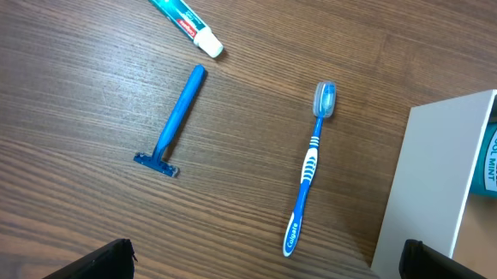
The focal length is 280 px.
Query: How far left or right should I steer the arm to line up with the blue toothbrush @ (326, 90)?
(A) right: 5.7 cm (B) left: 5.7 cm
Result: (A) right: 5.7 cm
Query: How much reach is still needed along the approach axis to get level with the blue toothbrush @ (326, 90)?
(A) 85.6 cm (B) 41.8 cm (C) 20.4 cm
Result: (C) 20.4 cm
Query: how far is the white ribbed cap @ (206, 39) off the gripper centerline, left or right?
(A) right: 5.9 cm (B) left: 5.9 cm
Result: (B) left: 5.9 cm
Query: Approach-axis distance from fingertips to the white ribbed cap @ (206, 39), please.
(A) 7.2 cm (B) 12.5 cm (C) 21.5 cm
Result: (C) 21.5 cm
